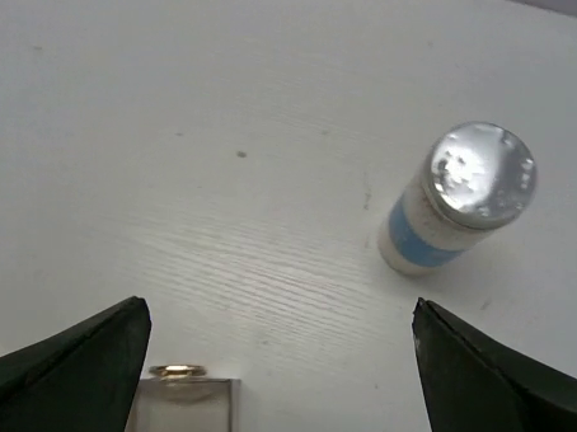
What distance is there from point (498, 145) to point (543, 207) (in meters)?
0.181

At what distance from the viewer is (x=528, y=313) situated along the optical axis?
1.268 feet

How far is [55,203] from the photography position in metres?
0.412

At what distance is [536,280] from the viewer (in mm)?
394

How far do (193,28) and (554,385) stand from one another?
44.5 cm

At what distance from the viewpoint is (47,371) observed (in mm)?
91

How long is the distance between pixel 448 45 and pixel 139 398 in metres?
0.399

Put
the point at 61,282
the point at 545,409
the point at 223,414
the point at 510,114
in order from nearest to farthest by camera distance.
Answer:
the point at 545,409 → the point at 223,414 → the point at 61,282 → the point at 510,114

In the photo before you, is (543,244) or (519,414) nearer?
(519,414)

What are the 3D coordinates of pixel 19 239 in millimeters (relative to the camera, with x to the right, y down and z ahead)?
(-216, 19, 403)

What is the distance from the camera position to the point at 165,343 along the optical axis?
37.9 centimetres

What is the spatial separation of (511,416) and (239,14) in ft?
1.469

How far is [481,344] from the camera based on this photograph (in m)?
0.106

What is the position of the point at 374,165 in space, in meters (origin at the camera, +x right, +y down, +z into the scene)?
(0.073, -0.042, 0.423)

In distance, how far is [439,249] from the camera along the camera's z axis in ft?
1.027

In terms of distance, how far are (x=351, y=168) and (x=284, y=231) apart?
0.079 meters

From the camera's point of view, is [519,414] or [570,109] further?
[570,109]

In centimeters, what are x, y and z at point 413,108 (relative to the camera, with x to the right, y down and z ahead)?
(10.9, -9.3, 43.9)

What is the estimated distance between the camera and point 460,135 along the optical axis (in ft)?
0.882

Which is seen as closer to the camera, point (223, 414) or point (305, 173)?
point (223, 414)

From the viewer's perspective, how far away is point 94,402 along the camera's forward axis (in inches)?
4.35

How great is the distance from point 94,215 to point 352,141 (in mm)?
222

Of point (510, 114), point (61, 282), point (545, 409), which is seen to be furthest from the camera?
point (510, 114)
